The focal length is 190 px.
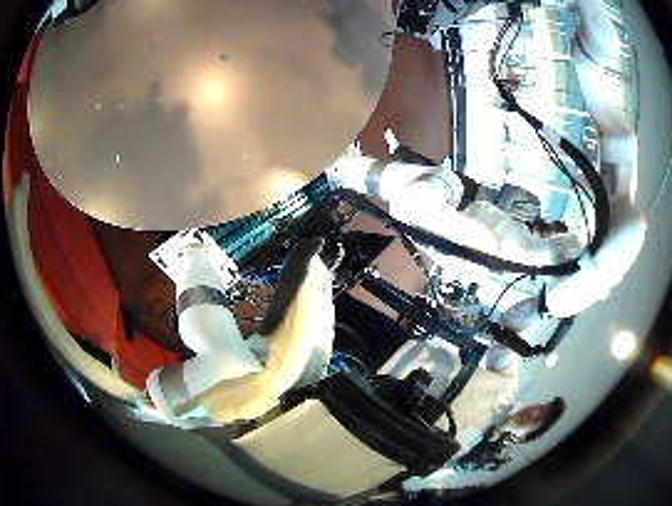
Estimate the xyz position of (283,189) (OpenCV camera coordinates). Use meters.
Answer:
(-0.102, -0.115, 0.342)

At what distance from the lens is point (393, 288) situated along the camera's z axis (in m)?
0.790

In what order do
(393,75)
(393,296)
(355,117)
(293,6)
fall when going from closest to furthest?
(293,6)
(355,117)
(393,296)
(393,75)

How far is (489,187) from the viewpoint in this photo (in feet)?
3.497

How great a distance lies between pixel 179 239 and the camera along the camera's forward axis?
319 millimetres

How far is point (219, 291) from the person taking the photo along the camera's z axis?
31.3 centimetres

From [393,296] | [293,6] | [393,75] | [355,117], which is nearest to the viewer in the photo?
[293,6]

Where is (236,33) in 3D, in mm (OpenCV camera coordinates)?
(-166, -302, 126)

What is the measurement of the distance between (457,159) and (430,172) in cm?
323.6

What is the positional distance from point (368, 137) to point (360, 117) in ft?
3.784

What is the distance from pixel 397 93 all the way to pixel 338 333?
6.174 feet

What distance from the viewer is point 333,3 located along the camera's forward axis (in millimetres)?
143

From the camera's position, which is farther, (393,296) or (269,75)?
(393,296)

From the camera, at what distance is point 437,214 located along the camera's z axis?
0.282m

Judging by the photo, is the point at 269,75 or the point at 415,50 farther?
the point at 415,50

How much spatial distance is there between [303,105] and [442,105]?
2.712 m

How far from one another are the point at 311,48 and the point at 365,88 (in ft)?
0.547

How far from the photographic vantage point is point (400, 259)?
2.720 meters

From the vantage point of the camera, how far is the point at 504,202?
922 mm

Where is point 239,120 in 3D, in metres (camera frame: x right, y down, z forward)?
(-0.160, -0.191, 0.223)

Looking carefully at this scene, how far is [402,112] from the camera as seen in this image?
54.74 inches

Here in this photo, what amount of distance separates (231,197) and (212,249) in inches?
5.89

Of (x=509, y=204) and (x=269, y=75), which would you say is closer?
(x=269, y=75)
